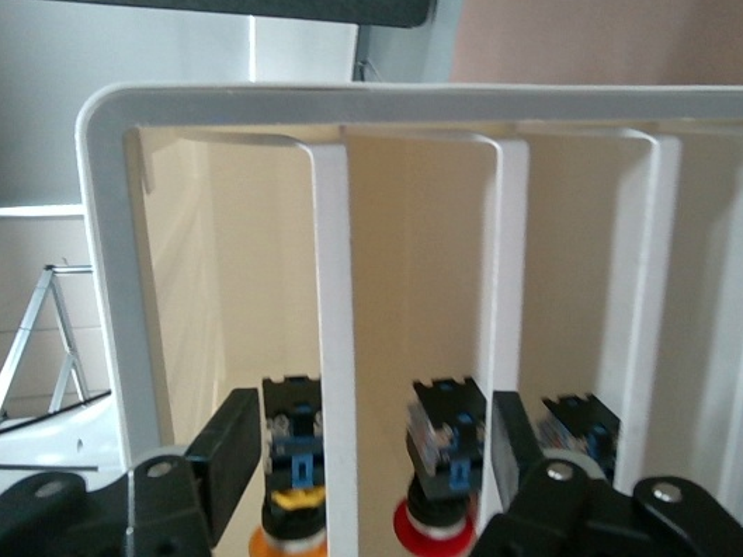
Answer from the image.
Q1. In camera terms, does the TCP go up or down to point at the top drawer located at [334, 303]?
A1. up

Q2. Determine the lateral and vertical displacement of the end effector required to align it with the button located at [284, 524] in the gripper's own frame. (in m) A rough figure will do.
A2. left by 0.04 m; down by 0.07 m

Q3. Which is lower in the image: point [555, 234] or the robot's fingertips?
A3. the robot's fingertips

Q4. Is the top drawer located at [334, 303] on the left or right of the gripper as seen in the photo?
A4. left

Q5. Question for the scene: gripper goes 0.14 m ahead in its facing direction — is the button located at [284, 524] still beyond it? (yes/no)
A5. no

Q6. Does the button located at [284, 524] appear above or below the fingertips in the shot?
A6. below

